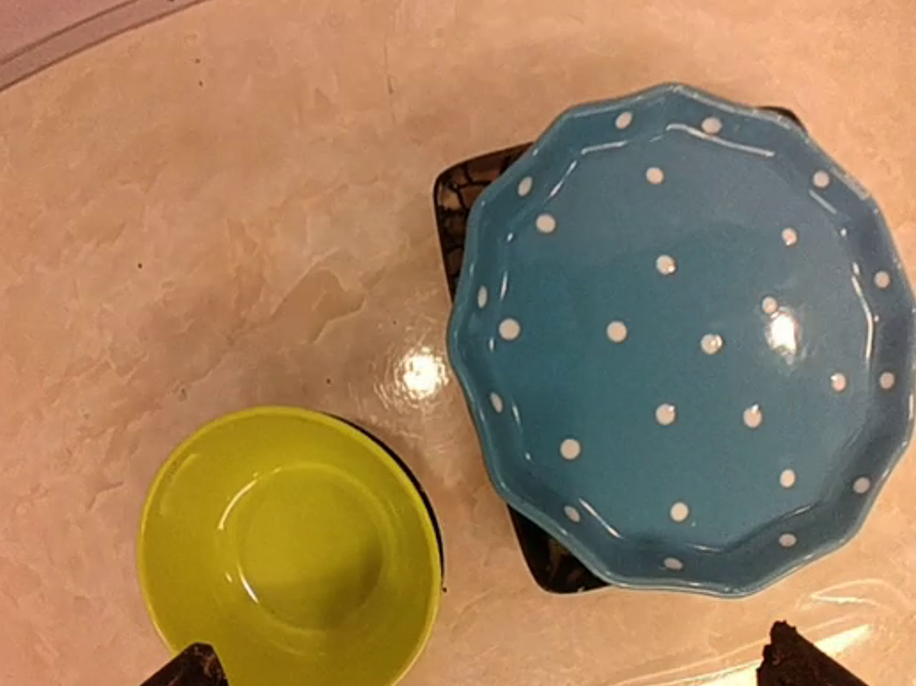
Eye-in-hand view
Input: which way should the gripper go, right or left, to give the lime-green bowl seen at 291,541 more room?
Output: right
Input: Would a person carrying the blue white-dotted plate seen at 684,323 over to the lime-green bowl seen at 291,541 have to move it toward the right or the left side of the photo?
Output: left
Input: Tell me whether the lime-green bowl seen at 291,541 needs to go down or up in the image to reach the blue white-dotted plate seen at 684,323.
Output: up
